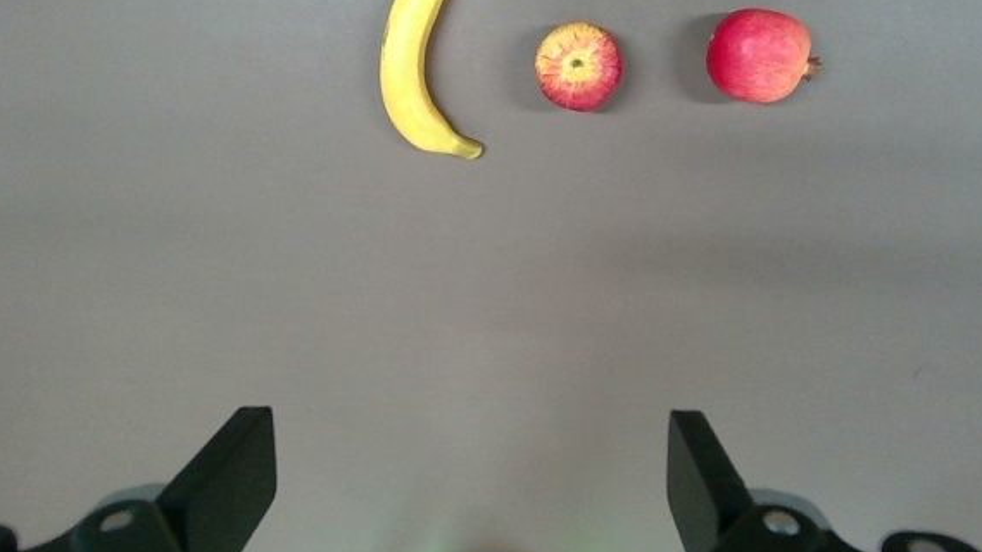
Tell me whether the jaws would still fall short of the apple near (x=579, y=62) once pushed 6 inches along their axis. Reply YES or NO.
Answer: YES.
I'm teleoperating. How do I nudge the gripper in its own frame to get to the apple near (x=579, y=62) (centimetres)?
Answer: 6 centimetres to the right, 13 centimetres up, 37 centimetres forward.
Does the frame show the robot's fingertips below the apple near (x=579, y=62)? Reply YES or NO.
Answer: YES.
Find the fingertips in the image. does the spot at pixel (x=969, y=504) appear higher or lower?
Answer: Lower.
